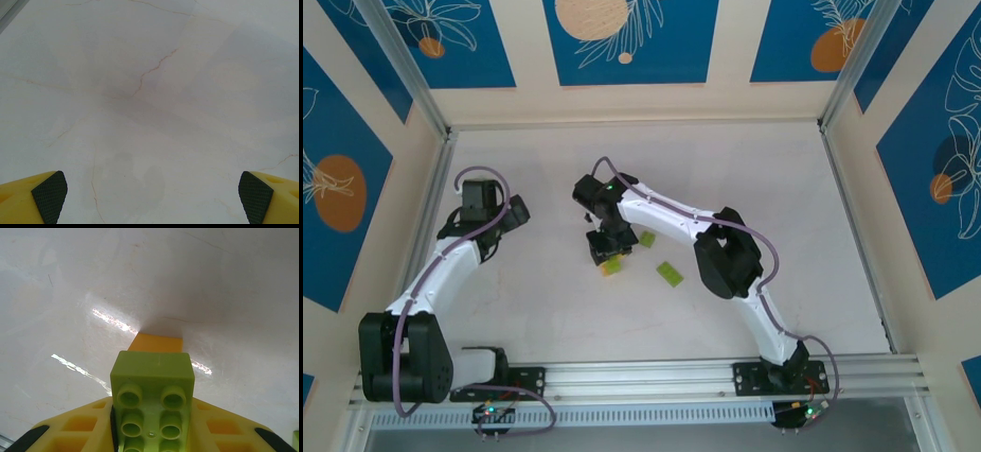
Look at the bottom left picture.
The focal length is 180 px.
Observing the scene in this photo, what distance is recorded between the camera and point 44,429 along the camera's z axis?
0.200 ft

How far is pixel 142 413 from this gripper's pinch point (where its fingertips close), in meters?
0.02

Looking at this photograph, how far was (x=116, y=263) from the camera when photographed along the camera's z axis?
0.11 meters

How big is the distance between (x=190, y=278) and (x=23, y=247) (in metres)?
0.11

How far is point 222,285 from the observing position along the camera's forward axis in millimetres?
102

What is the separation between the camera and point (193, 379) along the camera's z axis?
0.07 meters

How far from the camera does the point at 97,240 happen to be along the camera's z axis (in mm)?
105

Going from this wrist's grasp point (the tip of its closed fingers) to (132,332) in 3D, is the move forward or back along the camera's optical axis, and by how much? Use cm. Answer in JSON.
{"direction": "forward", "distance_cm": 3.4}

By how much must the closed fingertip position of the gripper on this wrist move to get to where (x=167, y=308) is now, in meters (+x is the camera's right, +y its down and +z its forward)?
(0.011, -0.053, 0.021)

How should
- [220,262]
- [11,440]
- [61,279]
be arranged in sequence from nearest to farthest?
[220,262] < [61,279] < [11,440]

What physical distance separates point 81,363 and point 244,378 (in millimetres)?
126

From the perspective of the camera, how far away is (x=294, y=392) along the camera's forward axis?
0.12 m

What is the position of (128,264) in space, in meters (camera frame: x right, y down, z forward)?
(-0.012, -0.045, 0.108)

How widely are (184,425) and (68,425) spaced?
0.148 ft

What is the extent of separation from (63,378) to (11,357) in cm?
5.3

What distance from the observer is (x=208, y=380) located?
13.4 centimetres

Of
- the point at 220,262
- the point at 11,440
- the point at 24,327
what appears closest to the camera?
the point at 220,262

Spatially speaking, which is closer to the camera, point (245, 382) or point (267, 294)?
point (267, 294)

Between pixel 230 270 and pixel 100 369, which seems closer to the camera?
pixel 230 270

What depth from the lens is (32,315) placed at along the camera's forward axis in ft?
0.46

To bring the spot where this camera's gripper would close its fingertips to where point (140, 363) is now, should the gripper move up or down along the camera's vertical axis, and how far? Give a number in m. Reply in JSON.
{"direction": "up", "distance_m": 0.024}

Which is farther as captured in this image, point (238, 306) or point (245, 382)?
point (245, 382)

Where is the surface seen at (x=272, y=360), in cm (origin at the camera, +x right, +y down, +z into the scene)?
(8.0, 1.3, 11.6)

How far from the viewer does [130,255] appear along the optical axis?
0.10 m

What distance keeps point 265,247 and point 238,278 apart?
0.058ft

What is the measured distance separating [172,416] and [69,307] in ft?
0.34

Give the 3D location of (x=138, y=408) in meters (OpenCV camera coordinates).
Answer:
(-0.004, 0.027, 0.072)
